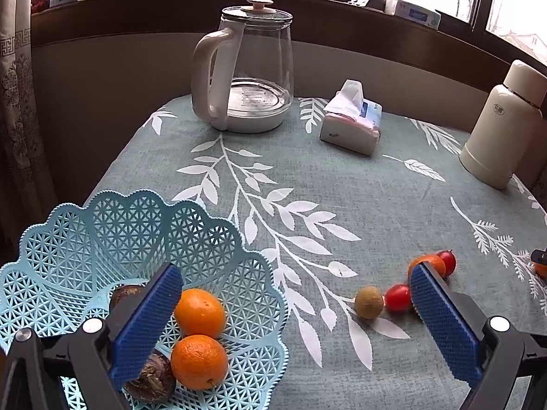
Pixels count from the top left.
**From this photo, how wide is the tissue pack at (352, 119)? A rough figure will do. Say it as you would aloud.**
four inches

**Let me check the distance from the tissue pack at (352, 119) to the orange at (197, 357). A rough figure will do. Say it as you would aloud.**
fifteen inches

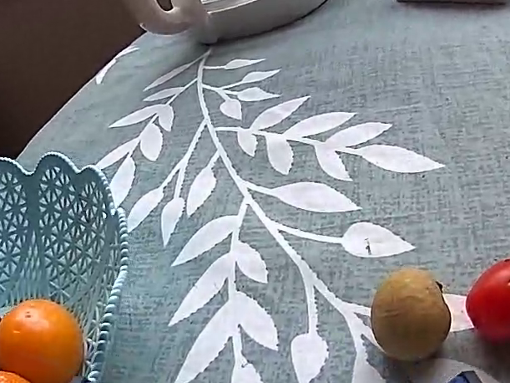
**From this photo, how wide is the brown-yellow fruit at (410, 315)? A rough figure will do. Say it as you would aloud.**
one inch

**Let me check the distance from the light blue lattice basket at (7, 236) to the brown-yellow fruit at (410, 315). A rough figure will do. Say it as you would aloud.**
eight inches

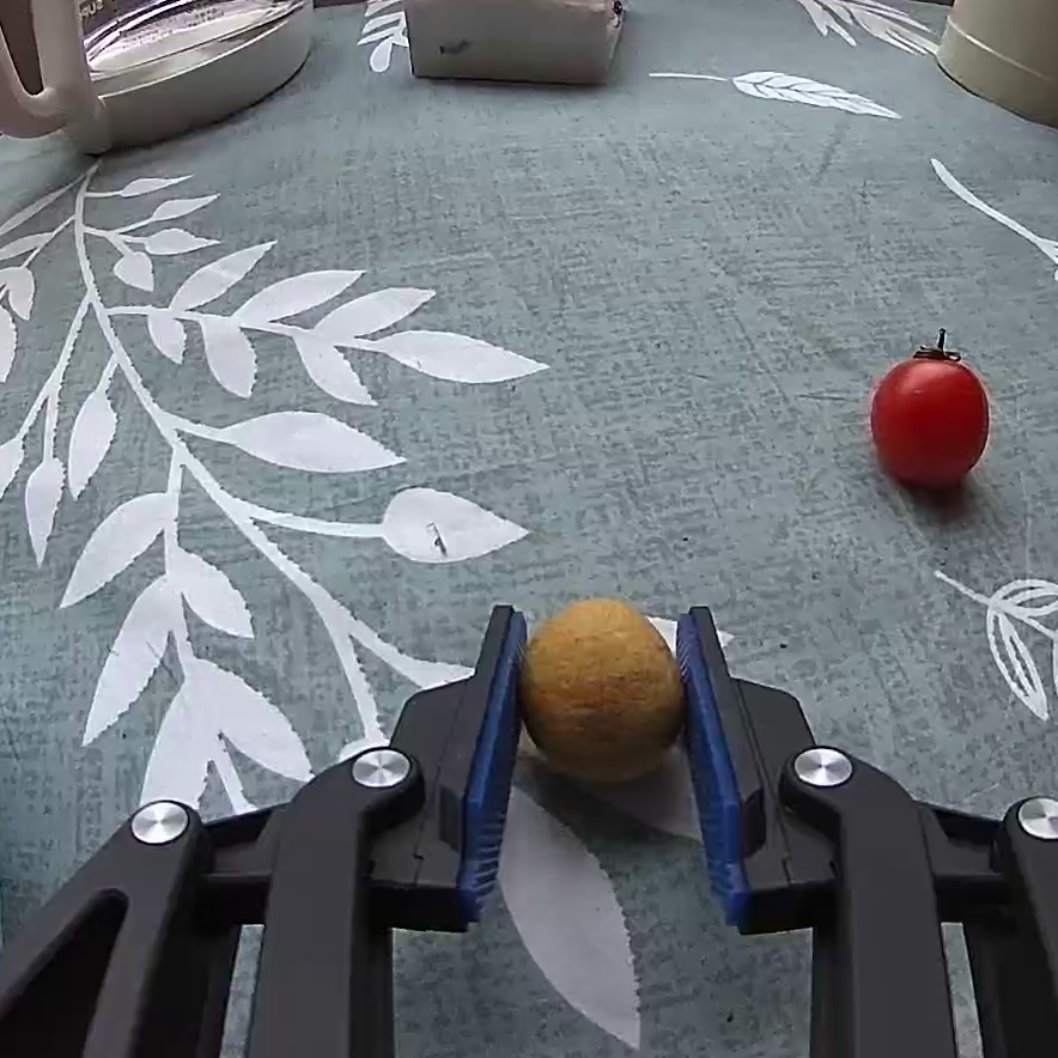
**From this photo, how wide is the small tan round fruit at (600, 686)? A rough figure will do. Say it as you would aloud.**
one inch

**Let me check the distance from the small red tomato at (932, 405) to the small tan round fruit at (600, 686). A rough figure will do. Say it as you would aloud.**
four inches

